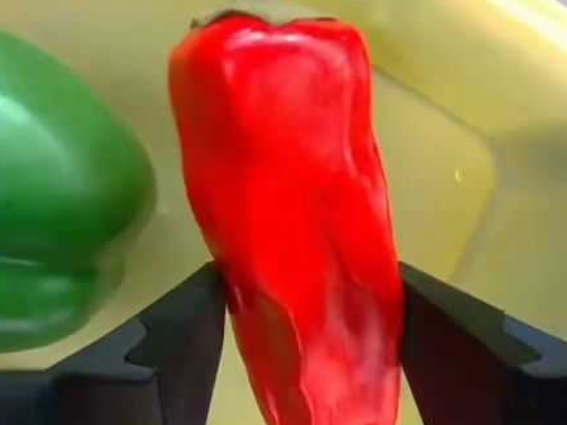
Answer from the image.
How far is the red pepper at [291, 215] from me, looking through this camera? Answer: ~8.1 cm.
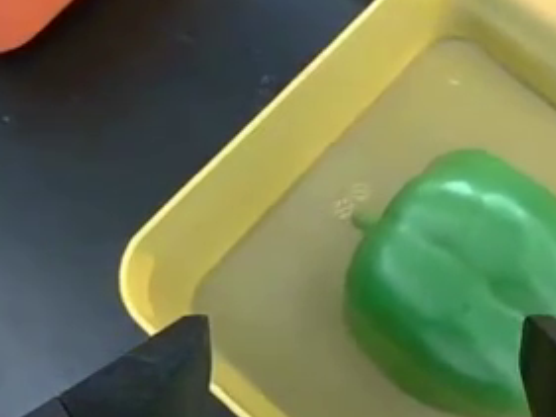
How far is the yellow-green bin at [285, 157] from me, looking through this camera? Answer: ~23.2 cm.
